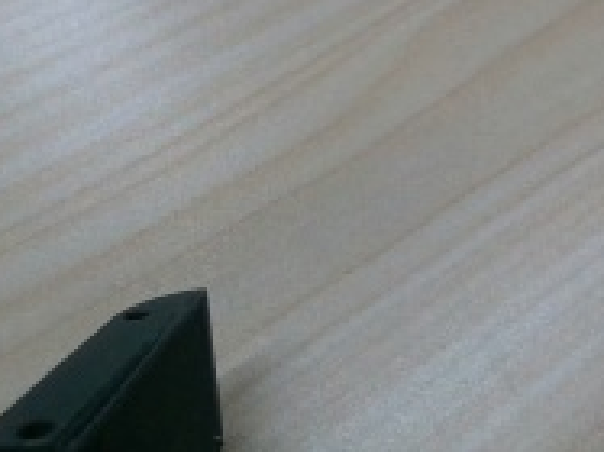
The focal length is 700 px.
Q: is the spot at pixel column 418, row 424 nearer to camera compared to the spot at pixel column 85, row 69
(Y/N)
A: Y
Q: Find out if the spot at pixel column 566, row 369 is farther than 0.05 meters from the camera
(Y/N)
A: Y
Q: Straight-line distance, the spot at pixel column 85, row 69 to the spot at pixel column 566, row 369 (metres)? Just the number.
A: 0.112
Q: whats closer to the camera the spot at pixel column 398, row 421 or the spot at pixel column 205, row 62
A: spot at pixel column 398, row 421
Q: Estimate the camera's range to the spot at pixel column 366, row 111. (Unit: metres) Just the number.
A: 0.139
Q: Between the spot at pixel column 418, row 424 and the spot at pixel column 366, row 111, how far is it (metres)? Just the number.
A: 0.063
Q: How far from the spot at pixel column 43, row 372 is the spot at pixel column 205, row 62 (metres)? Just the number.
A: 0.069
